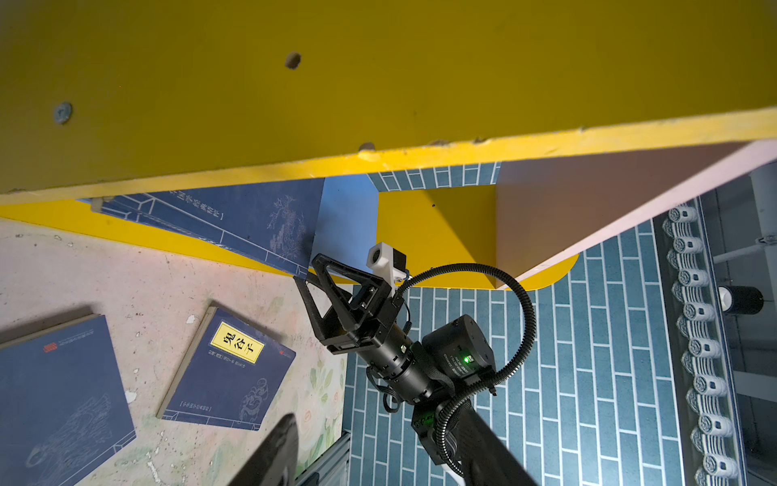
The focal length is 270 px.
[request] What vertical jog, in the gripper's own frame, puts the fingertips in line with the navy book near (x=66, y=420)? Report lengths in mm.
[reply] down: 125 millimeters
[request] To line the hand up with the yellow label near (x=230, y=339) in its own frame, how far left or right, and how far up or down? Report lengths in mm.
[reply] left: 207 millimeters; down: 176 millimeters
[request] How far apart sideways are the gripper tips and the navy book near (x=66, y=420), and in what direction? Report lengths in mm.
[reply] left: 264 millimeters
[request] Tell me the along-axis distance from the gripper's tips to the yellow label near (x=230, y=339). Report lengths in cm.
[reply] 24.7 centimeters
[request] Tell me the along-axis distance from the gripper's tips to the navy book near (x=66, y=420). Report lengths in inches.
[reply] 3.7 inches
